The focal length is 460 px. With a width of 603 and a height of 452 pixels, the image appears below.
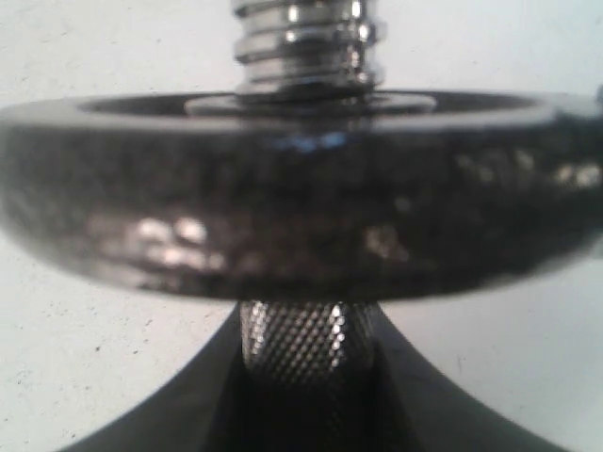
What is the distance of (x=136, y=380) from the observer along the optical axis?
0.187 meters

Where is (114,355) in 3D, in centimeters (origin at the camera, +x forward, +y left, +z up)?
(19.0, 7.5, -6.1)

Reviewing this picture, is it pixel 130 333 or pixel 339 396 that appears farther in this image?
pixel 130 333

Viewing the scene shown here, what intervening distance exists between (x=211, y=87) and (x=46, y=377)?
0.139 m

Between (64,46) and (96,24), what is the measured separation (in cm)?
1.8

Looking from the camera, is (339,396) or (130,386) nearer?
(339,396)

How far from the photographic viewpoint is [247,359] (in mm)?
84

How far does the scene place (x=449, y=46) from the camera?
207 millimetres

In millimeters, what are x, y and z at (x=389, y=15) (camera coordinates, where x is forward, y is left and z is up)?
(214, -41, 87)

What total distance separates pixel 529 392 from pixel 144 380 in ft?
0.484

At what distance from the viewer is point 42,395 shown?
18.8 cm

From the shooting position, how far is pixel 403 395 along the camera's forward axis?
0.068m

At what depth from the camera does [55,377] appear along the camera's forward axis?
0.189m

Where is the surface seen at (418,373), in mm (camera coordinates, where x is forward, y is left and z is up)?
(75, -19, -27)

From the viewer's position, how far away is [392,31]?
21.1cm

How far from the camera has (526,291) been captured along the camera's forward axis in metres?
0.181

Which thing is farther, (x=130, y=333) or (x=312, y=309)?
(x=130, y=333)

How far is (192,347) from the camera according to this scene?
0.618 feet

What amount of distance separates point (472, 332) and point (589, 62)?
125mm

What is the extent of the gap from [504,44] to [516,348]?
0.128 m
